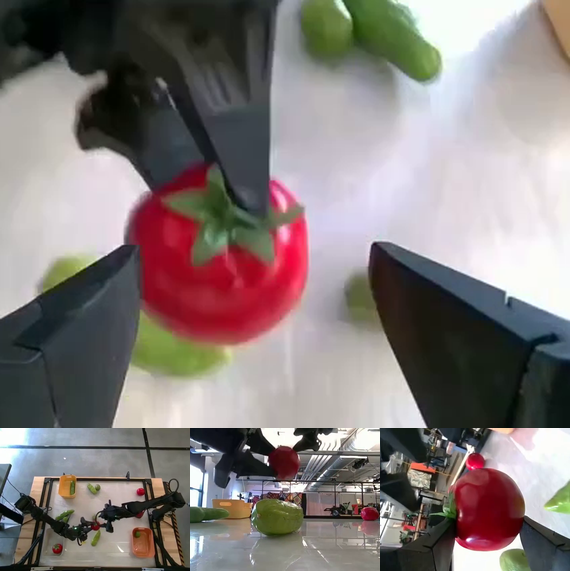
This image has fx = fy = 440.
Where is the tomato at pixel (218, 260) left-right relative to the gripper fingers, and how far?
left by 12 mm
